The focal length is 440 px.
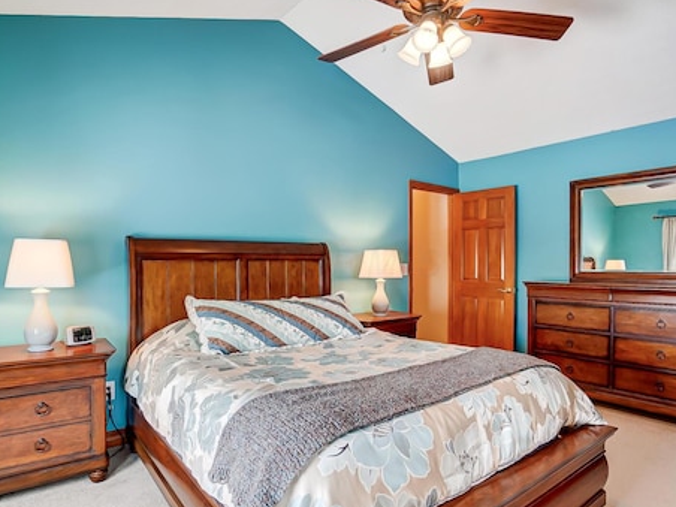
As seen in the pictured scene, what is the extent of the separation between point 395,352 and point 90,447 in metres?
1.74

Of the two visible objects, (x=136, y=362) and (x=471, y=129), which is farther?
(x=471, y=129)

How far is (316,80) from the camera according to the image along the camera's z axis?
12.6 ft

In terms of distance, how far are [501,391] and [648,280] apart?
2.77 metres

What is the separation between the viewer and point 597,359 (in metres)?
3.59

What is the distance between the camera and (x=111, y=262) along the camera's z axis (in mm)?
2868

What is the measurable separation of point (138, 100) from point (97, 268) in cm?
115

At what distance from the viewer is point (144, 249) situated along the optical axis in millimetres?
2913

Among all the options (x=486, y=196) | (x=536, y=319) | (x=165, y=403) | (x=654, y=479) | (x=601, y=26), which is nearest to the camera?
(x=165, y=403)

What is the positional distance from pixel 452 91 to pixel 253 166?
77.4 inches

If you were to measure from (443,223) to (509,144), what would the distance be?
52.6 inches

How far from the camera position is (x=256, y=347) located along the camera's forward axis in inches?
99.8

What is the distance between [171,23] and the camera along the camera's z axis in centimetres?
312

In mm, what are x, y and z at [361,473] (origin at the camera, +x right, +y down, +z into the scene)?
(69, 639, 1258)

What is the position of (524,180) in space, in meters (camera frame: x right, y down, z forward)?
(1.97, -0.77, 4.59)

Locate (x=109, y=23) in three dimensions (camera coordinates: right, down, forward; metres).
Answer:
(-1.48, -1.49, 2.90)

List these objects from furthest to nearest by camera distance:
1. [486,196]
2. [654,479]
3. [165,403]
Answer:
1. [486,196]
2. [654,479]
3. [165,403]

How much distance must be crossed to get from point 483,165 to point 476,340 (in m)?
1.98

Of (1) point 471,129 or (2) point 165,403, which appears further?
(1) point 471,129

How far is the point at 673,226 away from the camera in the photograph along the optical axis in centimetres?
358

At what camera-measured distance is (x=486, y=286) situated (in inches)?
190

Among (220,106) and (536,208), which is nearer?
(220,106)

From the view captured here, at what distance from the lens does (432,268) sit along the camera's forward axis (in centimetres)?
574
